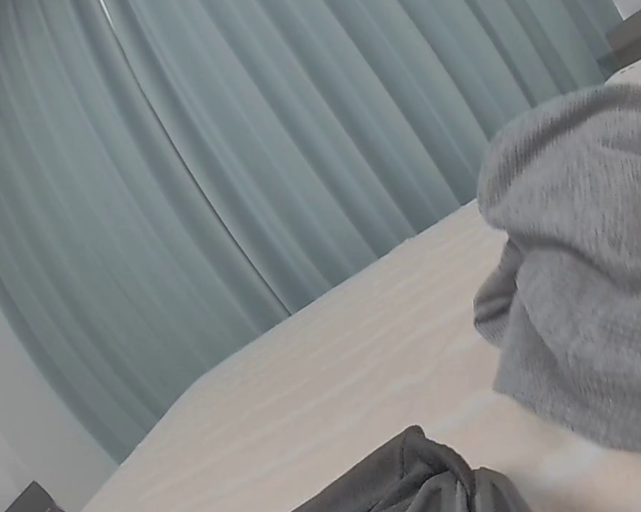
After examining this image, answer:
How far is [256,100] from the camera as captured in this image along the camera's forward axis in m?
1.411

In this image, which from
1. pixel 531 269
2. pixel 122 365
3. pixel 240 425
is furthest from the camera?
pixel 122 365

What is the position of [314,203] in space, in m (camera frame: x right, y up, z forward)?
(-0.025, 0.195, 1.442)

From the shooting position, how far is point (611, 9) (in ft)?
3.232

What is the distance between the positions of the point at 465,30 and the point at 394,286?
1.078 m

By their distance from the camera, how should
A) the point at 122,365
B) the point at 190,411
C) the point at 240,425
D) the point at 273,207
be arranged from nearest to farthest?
the point at 240,425
the point at 190,411
the point at 273,207
the point at 122,365

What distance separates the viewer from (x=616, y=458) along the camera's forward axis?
9.8 centimetres

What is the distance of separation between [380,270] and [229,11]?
3.948 ft

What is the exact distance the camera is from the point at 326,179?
141.0 centimetres

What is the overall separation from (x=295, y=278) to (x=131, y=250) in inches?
31.47

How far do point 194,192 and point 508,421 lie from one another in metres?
1.571

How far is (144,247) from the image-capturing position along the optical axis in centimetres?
170.5

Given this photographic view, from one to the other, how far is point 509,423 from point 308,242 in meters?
1.337

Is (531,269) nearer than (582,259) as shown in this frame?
No

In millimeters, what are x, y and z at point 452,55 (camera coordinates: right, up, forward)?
(419, 724, 1191)

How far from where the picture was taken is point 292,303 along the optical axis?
1555 mm

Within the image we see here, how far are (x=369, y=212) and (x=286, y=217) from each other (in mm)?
322

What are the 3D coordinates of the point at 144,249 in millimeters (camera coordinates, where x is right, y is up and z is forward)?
(-788, 33, 1708)

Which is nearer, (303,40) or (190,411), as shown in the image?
(190,411)

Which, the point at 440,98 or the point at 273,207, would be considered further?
the point at 273,207

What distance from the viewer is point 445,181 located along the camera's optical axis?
129.1cm

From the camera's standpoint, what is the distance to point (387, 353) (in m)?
0.366

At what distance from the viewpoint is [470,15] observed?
1139mm
